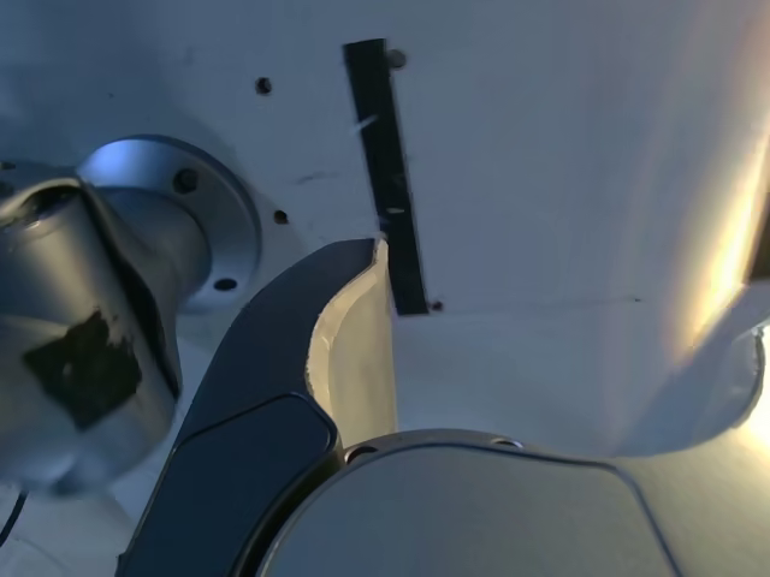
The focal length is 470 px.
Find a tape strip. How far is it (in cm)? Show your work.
Pixel: (388, 180)
Endpoints: (363, 40), (415, 314)
Size in the image = √((415 − 363)² + (314 − 40)²) = 279 px
True size ≈ 15.0 cm
Depth = focal length × true size ÷ size in the image = 470 × 15.0 ÷ 279 = 25.3 cm
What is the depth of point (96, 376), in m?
0.17
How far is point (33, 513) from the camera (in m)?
0.44
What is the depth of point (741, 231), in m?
0.24
